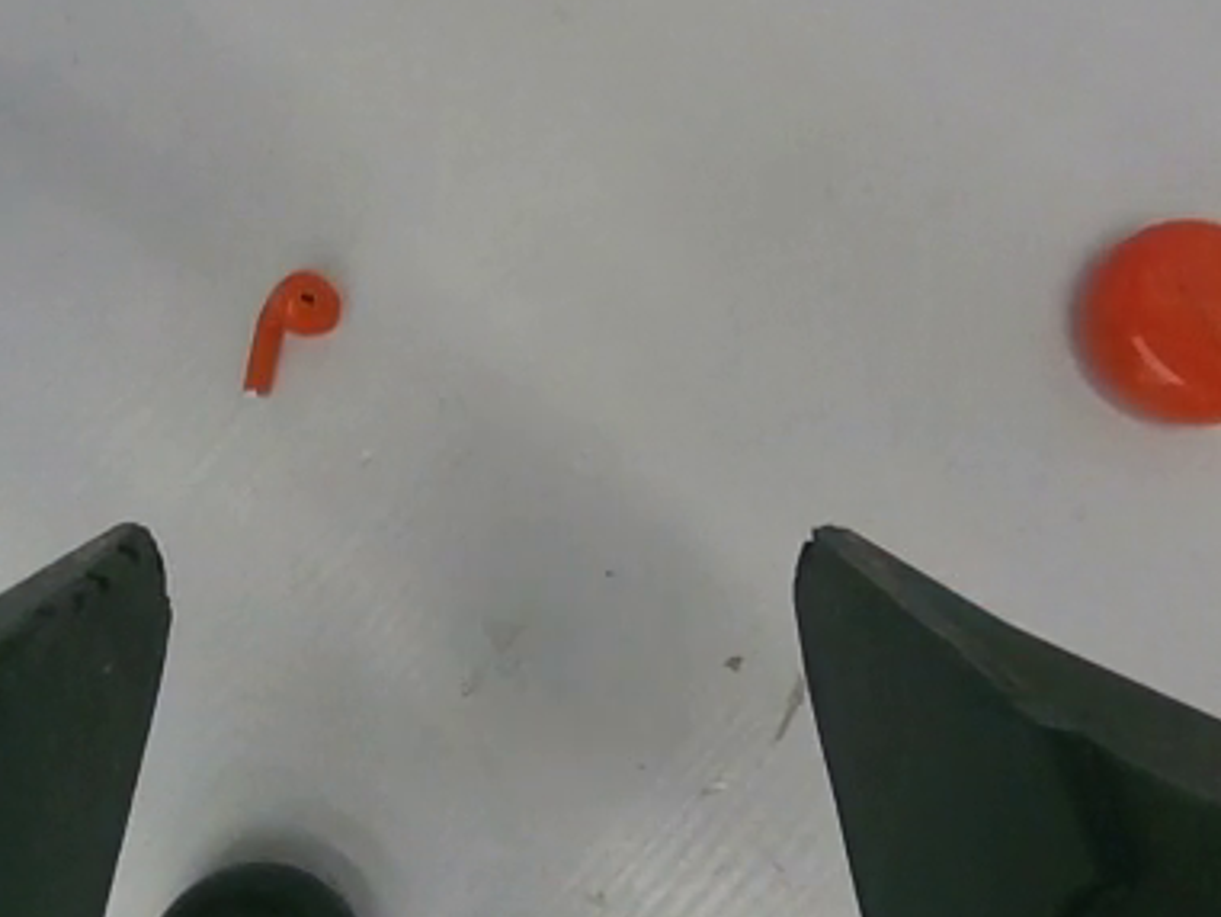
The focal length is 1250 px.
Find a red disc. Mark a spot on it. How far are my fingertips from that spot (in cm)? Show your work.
Where the fingertips would meet: at (483, 554), depth ≈ 14.9 cm
Red disc: at (1190, 319), depth ≈ 28.6 cm
Forward = object depth - fingertip depth = 28.6 - 14.9 = 13.7 cm
Right of the fingertips ≈ 16.2 cm
Down from the fingertips ≈ -3.8 cm
Straight-line distance = sqrt(forward^2 + right^2 + down^2) = sqrt(13.7^2 + 16.2^2 + (-3.8)^2) = 21.6 cm
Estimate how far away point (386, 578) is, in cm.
29.1
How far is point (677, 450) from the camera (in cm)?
29.8
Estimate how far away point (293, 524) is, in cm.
29.3
